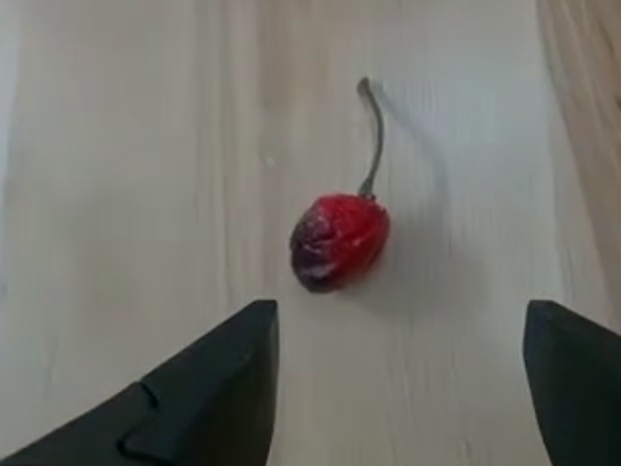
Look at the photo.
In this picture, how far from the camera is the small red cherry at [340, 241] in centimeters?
Approx. 13.4 cm.
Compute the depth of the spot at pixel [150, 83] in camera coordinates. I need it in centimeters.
Approx. 16.6 cm.
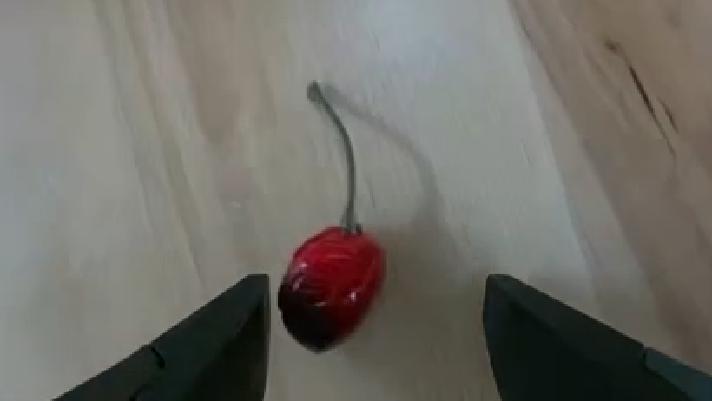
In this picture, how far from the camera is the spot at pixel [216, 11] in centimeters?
Approx. 12.4 cm.
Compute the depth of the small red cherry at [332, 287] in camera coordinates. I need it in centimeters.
Approx. 10.0 cm.
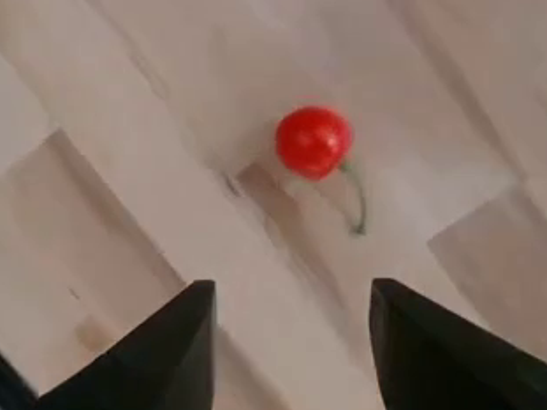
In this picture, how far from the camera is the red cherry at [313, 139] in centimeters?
Approx. 19.2 cm.
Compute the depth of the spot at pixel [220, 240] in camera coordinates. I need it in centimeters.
Approx. 22.6 cm.
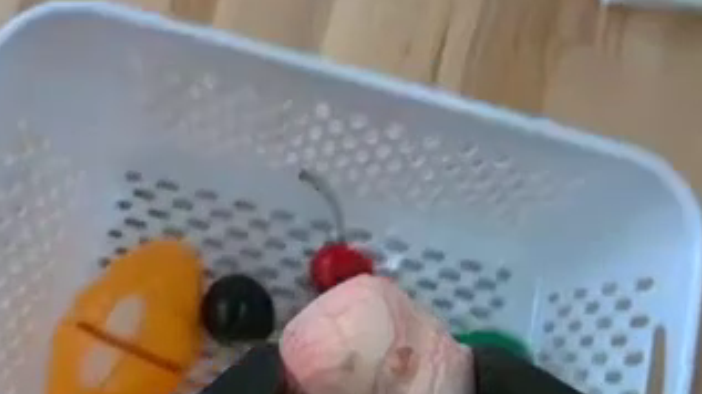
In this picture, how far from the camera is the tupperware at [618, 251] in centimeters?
Approx. 21.6 cm.
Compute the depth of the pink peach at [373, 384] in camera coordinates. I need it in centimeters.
Approx. 9.2 cm.
